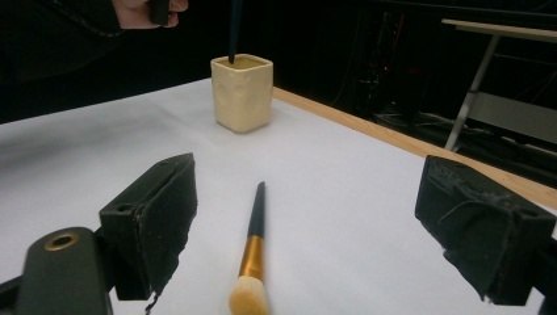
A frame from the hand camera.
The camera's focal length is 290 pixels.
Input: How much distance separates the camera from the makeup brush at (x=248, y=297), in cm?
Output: Close to 21.9 centimeters.
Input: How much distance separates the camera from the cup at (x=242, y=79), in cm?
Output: Close to 42.5 centimeters.
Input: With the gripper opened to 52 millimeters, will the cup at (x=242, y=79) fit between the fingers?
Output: no
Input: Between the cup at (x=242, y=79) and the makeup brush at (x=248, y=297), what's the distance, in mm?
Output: They're about 305 millimeters apart.
